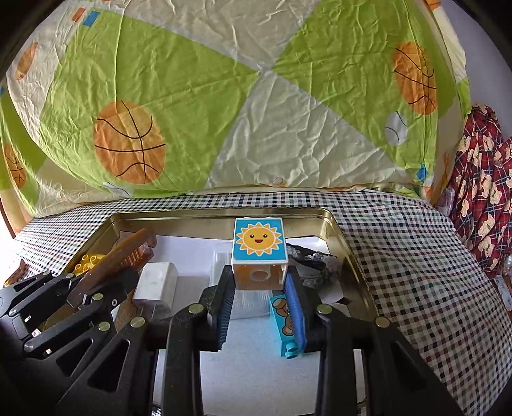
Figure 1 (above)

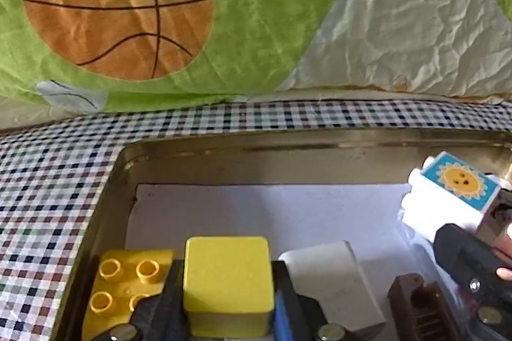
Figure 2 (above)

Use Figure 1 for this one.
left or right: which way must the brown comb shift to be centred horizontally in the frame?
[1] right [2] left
1
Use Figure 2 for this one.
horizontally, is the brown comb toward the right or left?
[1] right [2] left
1
